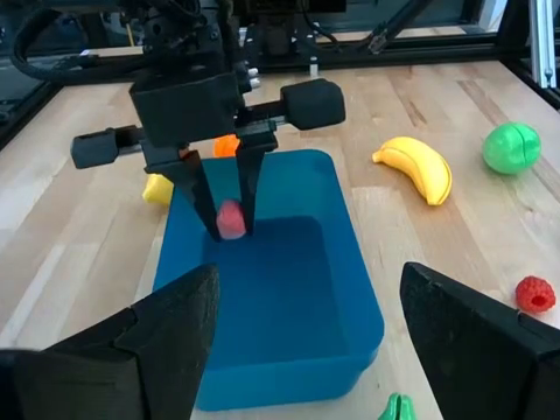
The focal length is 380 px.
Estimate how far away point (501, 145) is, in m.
0.36
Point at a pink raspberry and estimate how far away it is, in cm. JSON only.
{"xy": [230, 219], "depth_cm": 28.5}
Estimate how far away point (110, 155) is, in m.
0.25
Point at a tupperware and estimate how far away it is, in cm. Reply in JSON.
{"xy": [298, 291], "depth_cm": 29.0}
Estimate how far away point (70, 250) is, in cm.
34.1
